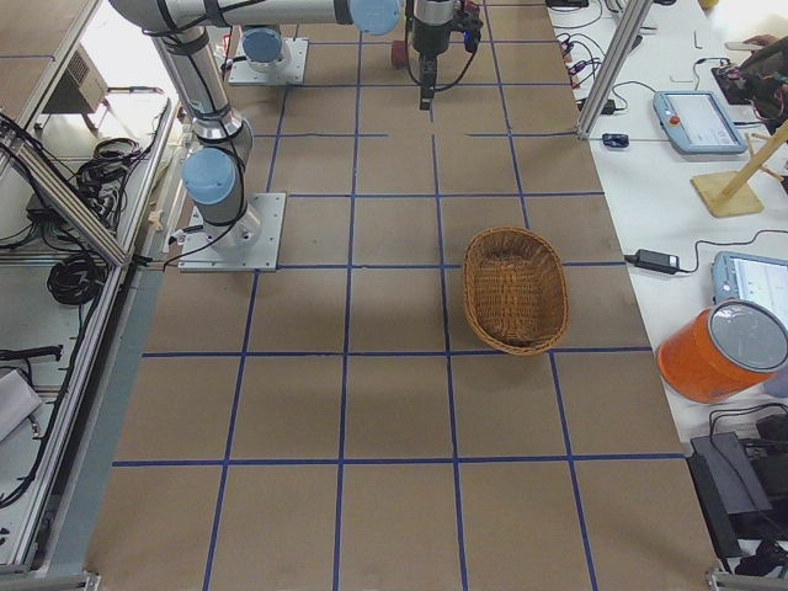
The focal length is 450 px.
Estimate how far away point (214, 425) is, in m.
0.984
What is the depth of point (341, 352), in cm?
106.4
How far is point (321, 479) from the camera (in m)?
0.930
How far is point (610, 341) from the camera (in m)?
1.071
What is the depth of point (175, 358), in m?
1.059
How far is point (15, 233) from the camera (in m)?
2.051
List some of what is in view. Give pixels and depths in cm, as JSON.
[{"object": "orange bucket with lid", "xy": [725, 350], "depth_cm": 91.9}, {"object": "coiled black cables", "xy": [76, 280], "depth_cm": 199.0}, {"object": "woven wicker basket", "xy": [515, 278], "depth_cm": 114.1}, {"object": "aluminium frame rail", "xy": [629, 26], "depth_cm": 110.2}, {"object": "wooden stand", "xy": [725, 193], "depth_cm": 137.0}, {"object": "black power brick", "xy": [642, 257], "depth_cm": 126.5}]
